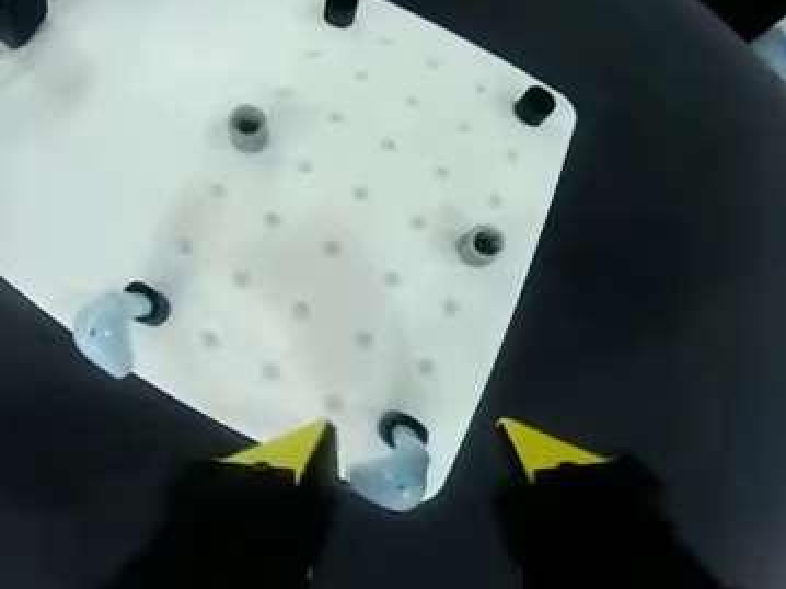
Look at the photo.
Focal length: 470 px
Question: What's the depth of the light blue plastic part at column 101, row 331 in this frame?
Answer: 8.3 centimeters

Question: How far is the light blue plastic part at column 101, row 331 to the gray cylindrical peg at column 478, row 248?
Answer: 11.0 centimeters

